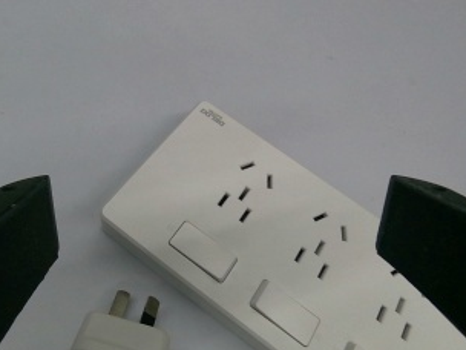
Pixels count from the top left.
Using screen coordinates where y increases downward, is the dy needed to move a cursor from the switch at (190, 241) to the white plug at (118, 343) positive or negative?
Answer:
positive
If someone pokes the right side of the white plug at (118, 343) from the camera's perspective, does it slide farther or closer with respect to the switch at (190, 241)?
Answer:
farther
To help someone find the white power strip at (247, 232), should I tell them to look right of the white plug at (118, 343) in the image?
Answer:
yes
